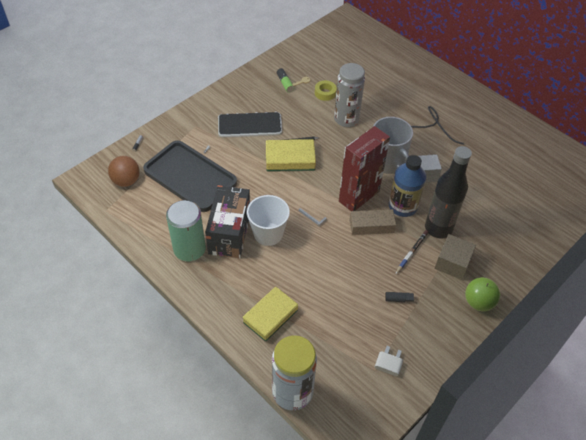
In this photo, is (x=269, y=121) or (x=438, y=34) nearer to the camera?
(x=269, y=121)

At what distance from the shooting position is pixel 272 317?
4.122ft

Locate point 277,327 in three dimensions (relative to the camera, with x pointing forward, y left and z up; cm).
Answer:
(125.5, 2.9, -20.0)

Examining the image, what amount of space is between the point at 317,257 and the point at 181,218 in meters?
0.290

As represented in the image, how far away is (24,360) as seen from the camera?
7.050ft

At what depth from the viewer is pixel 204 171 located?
4.918ft

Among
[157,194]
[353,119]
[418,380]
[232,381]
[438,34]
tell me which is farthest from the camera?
[232,381]

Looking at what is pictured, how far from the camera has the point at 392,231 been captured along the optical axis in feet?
4.609

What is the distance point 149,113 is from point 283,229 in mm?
1654

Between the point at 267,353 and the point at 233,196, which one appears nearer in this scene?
the point at 267,353

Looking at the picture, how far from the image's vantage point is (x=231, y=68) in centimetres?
301.9

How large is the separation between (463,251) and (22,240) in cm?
171.1

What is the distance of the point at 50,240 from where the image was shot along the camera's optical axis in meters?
2.431

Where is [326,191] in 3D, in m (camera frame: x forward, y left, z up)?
(1.477, -0.073, 0.063)

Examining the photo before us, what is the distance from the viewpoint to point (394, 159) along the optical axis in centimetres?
147.3

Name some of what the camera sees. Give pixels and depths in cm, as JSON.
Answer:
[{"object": "tray", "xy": [188, 174], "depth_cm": 149.3}]

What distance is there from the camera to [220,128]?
157.3cm

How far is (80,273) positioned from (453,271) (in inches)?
57.85
